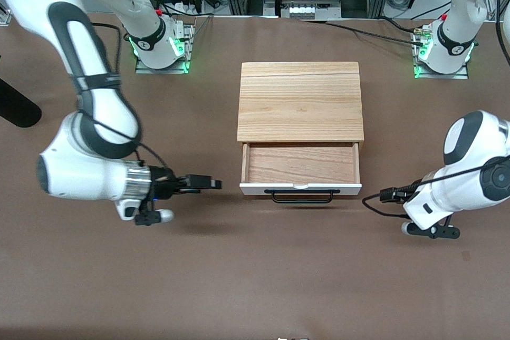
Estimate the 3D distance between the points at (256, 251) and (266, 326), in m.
0.215
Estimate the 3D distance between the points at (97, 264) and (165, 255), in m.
0.208
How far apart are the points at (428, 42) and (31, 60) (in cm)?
146.5
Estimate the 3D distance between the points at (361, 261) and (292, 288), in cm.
22.3
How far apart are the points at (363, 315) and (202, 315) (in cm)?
46.4
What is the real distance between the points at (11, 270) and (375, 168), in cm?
116.6
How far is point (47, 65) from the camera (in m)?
1.283
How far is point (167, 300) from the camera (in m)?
1.009
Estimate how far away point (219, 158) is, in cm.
115.5
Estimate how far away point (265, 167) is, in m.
1.003
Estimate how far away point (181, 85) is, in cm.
125.0
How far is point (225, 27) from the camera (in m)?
1.328
